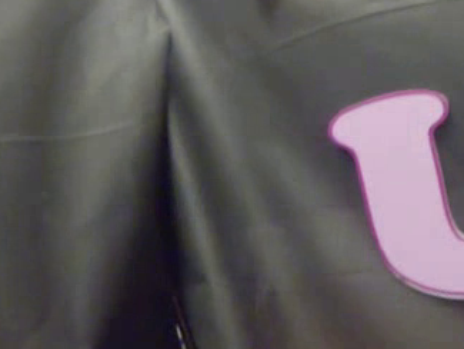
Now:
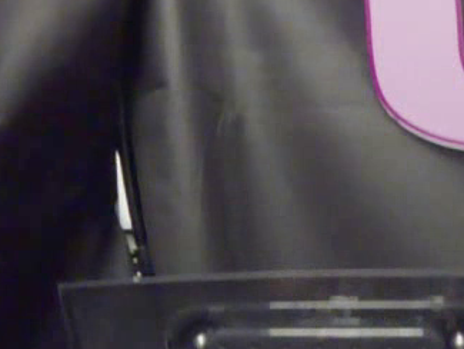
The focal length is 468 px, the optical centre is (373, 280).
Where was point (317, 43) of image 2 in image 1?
[325, 212]
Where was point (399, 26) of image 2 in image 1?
[390, 195]
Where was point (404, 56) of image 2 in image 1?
[400, 224]
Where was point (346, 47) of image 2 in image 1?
[350, 216]
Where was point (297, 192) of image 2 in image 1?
[332, 347]
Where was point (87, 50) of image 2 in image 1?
[134, 261]
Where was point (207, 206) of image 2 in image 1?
out of view
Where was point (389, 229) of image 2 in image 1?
out of view
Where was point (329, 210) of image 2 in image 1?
out of view
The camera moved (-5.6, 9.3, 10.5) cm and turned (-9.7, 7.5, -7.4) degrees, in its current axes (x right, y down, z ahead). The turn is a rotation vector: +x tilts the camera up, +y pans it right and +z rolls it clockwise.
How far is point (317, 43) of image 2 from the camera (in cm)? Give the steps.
Same point in image 1: (325, 212)
Lens distortion: too large to triangulate
Depth by eye ~ 44.0 cm
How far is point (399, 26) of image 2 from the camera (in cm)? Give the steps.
Same point in image 1: (390, 195)
Lens distortion: too large to triangulate
Depth by eye ~ 42.2 cm
